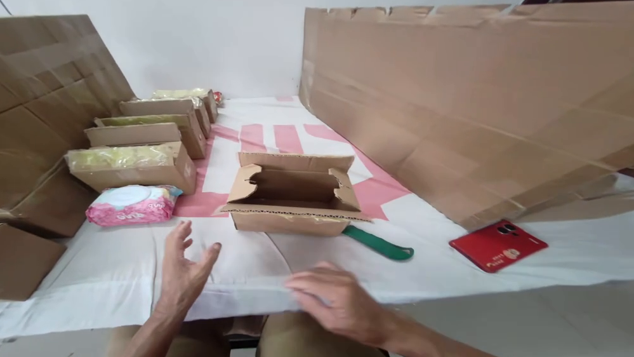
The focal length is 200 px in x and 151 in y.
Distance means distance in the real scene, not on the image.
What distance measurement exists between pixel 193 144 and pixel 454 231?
0.68m

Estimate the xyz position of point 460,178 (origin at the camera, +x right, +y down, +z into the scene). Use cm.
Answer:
(26.9, -0.2, 48.3)

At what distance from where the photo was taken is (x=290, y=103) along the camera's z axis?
1.00m

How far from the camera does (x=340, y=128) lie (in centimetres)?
73.8

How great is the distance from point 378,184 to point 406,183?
6.9 centimetres

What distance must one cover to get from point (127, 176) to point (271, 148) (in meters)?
0.41

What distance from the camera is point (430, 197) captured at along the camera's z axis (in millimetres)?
560

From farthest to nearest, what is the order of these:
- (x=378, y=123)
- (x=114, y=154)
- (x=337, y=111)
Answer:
(x=337, y=111)
(x=378, y=123)
(x=114, y=154)

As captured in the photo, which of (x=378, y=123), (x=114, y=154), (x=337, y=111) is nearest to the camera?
(x=114, y=154)

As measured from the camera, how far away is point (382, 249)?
0.44 m

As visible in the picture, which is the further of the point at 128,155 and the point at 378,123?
the point at 378,123

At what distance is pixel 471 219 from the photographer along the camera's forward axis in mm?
513

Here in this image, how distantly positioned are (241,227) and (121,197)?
268 mm

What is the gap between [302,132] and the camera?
77.1 cm

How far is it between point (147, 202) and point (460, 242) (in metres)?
0.65

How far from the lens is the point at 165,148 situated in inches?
13.34

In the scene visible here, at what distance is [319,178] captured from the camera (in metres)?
0.40

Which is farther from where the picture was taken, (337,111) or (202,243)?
(337,111)

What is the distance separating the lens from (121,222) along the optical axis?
0.35m

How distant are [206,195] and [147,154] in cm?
18.8

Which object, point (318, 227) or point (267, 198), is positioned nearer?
point (318, 227)

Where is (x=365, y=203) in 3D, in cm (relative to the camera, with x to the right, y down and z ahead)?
(10.9, 7.8, 53.4)

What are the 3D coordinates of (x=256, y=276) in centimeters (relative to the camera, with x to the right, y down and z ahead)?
(-10.9, 23.5, 35.3)
